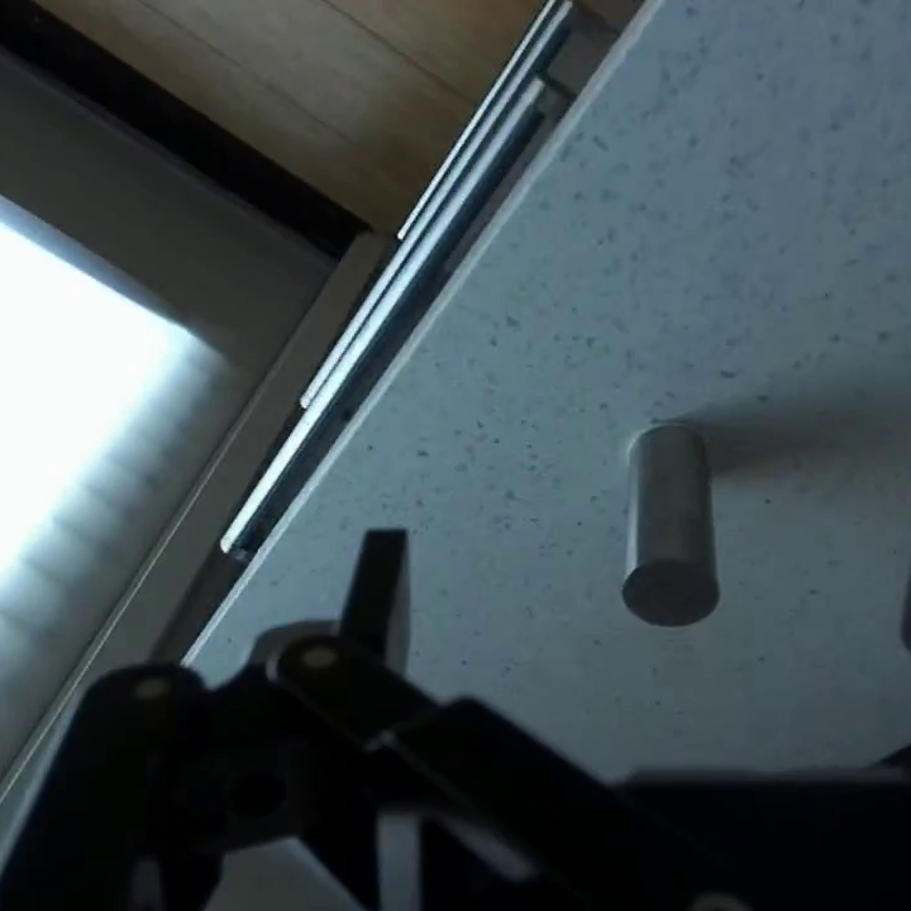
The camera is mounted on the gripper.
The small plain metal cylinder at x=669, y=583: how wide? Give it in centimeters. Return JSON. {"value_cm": 2.9}
